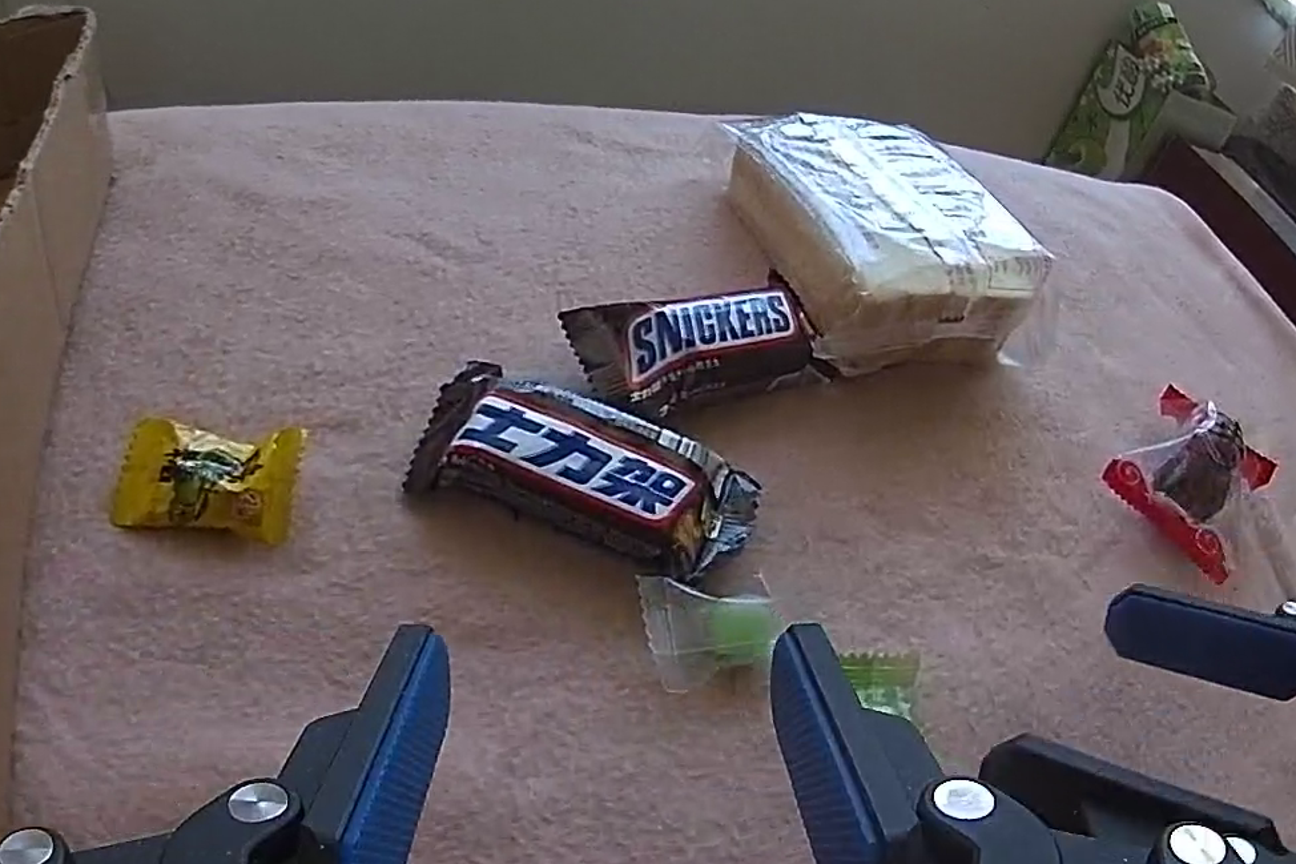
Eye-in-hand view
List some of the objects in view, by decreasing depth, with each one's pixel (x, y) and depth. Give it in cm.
1. green snack bag: [1109, 128]; 83.1 cm
2. red wrapped candy: [1188, 485]; 22.1 cm
3. snickers bar: [640, 357]; 21.6 cm
4. snickers bar: [660, 498]; 18.5 cm
5. green snack bag: [885, 682]; 17.6 cm
6. yellow wrapped candy: [172, 474]; 17.1 cm

